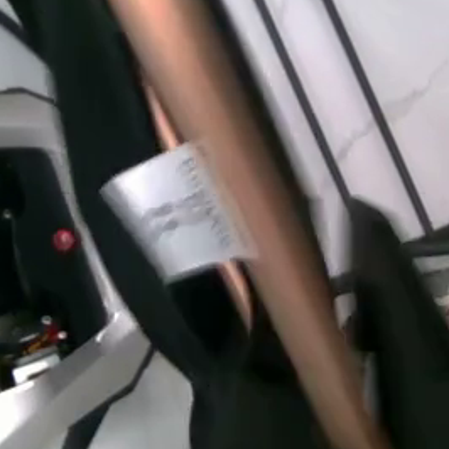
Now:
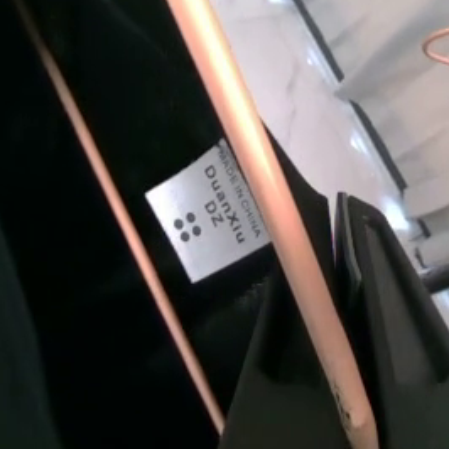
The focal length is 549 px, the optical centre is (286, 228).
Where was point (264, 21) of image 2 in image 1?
out of view
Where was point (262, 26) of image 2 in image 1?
out of view
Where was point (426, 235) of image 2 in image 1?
out of view
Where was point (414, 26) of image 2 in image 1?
out of view
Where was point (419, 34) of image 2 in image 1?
out of view
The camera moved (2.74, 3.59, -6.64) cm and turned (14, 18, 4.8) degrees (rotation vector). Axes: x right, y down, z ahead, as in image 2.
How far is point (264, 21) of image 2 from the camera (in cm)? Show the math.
In image 1: out of view, so can't triangulate
Depth by eye ≈ 163.3 cm
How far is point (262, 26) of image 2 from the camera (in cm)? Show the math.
In image 1: out of view, so can't triangulate
Depth by eye ≈ 162.7 cm
